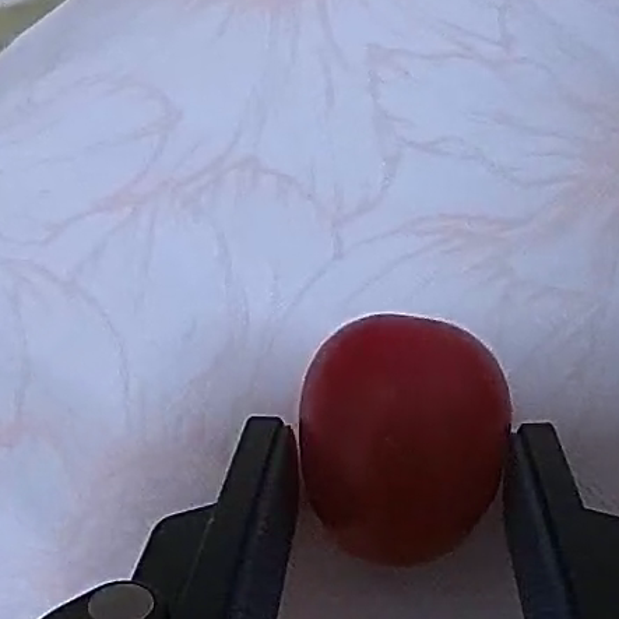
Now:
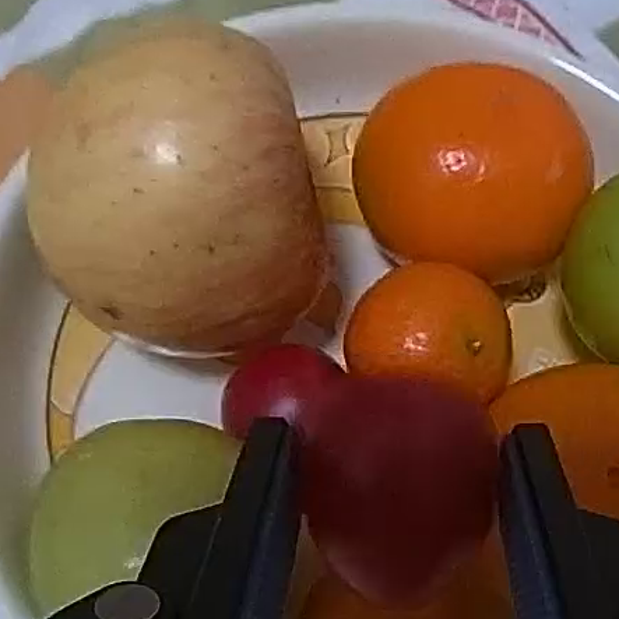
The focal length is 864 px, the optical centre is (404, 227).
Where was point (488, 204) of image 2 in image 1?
out of view
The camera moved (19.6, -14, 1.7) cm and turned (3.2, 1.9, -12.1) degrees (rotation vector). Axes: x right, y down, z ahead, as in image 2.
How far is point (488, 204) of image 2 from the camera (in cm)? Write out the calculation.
Same point in image 1: out of view, so can't triangulate
Depth by eye ≈ 19.4 cm
